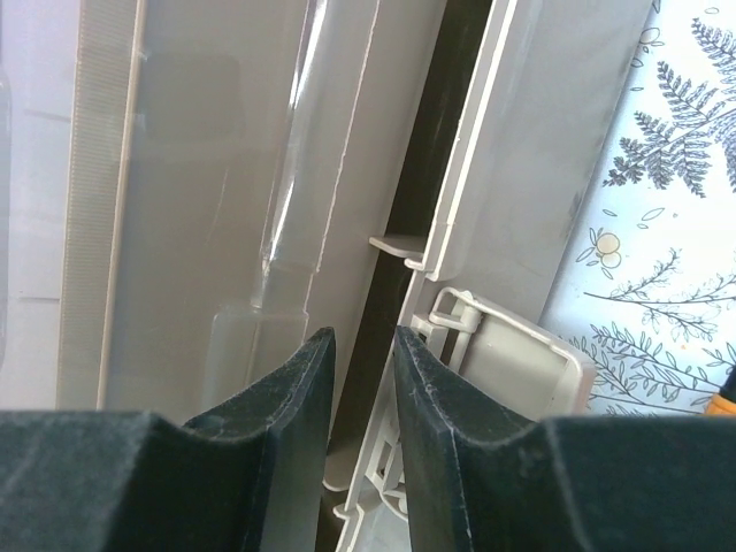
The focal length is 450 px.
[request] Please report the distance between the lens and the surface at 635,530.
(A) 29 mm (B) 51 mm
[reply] A
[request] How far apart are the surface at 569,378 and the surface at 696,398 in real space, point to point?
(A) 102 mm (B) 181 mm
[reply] A
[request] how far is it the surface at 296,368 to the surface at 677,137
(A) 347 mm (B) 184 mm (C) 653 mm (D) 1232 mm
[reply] B
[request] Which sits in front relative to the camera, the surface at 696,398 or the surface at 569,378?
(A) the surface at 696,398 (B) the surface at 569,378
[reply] B
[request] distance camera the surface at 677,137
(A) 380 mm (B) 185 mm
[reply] B
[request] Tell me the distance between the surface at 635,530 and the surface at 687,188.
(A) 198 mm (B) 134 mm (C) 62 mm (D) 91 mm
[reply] A
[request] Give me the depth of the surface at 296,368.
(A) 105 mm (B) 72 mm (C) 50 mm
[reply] A
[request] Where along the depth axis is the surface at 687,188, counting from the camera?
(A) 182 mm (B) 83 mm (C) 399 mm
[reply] A
